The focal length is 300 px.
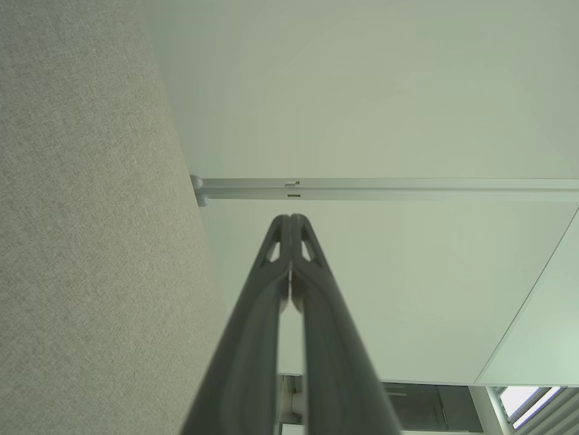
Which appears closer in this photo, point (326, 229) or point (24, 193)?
point (24, 193)

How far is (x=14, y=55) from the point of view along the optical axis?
15.9 centimetres

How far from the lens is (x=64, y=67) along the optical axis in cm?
19.5

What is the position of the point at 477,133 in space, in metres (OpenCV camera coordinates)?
(0.388, -0.173, 0.605)

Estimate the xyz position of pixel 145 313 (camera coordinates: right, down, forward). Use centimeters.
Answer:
(-15.1, 10.0, 30.4)

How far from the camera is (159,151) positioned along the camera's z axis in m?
0.324

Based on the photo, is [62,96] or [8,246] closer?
[8,246]

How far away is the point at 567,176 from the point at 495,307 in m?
0.444

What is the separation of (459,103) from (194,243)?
561mm

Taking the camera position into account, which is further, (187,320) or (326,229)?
(326,229)

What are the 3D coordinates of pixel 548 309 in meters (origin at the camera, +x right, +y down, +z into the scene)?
(0.786, 0.280, 0.892)

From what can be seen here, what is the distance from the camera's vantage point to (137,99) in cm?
28.0

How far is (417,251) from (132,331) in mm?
713

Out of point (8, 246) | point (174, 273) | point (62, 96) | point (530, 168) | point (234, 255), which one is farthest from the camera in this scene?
point (234, 255)

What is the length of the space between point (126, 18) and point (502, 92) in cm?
64.1

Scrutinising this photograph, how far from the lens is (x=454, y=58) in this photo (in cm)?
53.3

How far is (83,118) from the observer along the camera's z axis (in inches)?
8.45

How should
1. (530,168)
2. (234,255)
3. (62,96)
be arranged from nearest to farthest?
(62,96) < (530,168) < (234,255)

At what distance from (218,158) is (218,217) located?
0.186 meters

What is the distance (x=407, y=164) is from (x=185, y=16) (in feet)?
1.786

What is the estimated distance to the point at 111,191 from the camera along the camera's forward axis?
24.9cm

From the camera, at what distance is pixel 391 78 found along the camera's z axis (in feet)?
1.835

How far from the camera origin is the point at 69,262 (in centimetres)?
20.7
